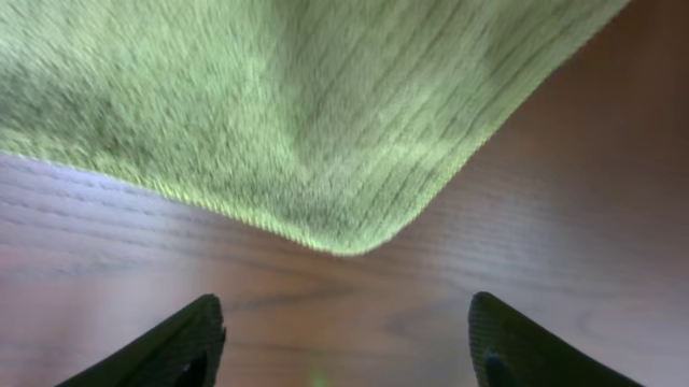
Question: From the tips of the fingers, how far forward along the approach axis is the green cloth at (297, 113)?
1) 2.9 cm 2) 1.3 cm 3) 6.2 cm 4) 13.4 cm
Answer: 3

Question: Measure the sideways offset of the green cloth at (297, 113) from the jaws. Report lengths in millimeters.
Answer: Left 17 mm

